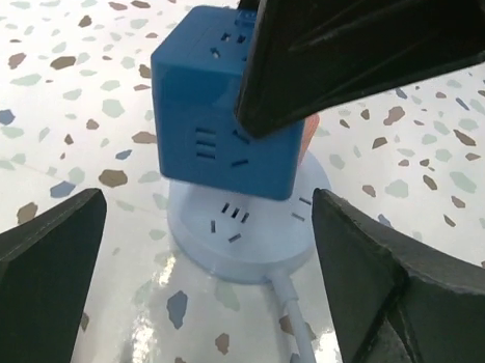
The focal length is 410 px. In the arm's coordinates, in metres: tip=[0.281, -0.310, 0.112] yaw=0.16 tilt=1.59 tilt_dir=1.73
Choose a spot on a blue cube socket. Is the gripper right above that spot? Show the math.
Blue cube socket: at (206, 148)
Going straight down, the gripper lands at: (199, 301)
Gap right in the picture: about -0.002 m
Gap up in the picture: about 0.021 m
Picture right, in the arm's axes = (cos(yaw), sin(yaw)) = (cos(0.16), sin(0.16)) = (0.987, 0.159)
Picture up, in the arm's axes = (-sin(yaw), cos(yaw)) = (-0.159, 0.987)
Move = gap right * picture right + gap up * picture up = -0.002 * (0.987, 0.159) + 0.021 * (-0.159, 0.987) = (-0.005, 0.020) m
New position = tip + move = (0.281, -0.310) + (-0.005, 0.020) = (0.276, -0.290) m
Distance to move = sqrt((-0.005)^2 + 0.020^2) = 0.021 m
Lined up (within 0.02 m)? 0.021 >= 0.02, so no
